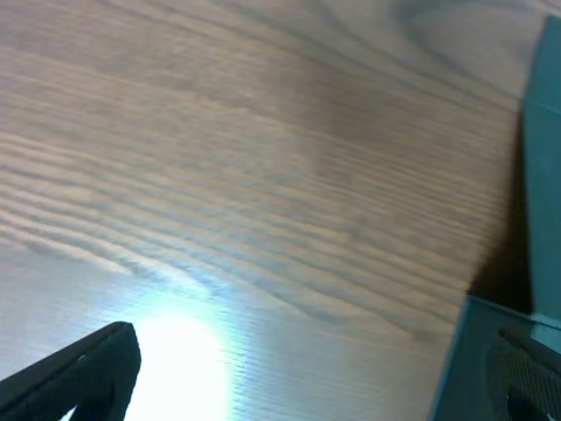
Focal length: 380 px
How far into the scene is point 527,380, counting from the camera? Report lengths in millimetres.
74 mm
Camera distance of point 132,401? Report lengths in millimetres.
291 mm
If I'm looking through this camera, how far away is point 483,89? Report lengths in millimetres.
298 mm
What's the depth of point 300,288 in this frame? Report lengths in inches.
11.5 in
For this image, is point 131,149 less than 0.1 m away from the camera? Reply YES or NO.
NO
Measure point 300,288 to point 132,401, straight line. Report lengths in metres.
0.151 m
